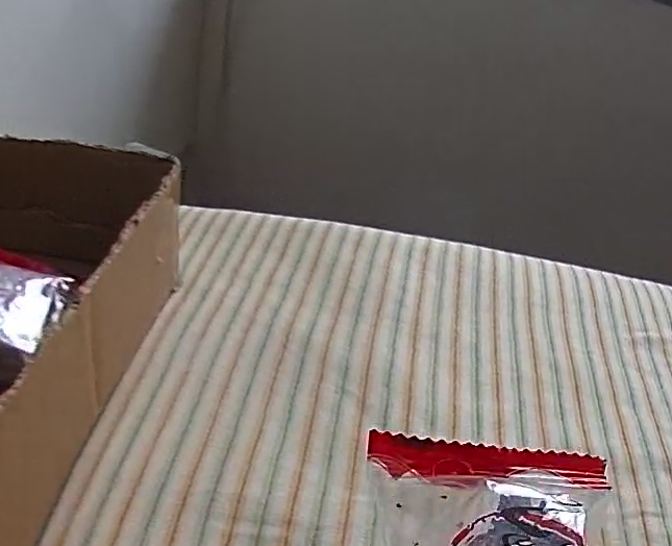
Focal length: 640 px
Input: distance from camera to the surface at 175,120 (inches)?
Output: 27.7 in from the camera.
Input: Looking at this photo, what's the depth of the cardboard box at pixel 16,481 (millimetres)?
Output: It's roughly 158 mm from the lens.
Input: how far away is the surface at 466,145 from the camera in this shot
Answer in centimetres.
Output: It's 72.0 cm away.
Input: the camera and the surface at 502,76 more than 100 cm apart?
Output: Nope
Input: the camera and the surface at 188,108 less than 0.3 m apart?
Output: Nope
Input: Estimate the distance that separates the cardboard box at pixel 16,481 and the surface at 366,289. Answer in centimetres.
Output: Estimated: 18.7 cm.
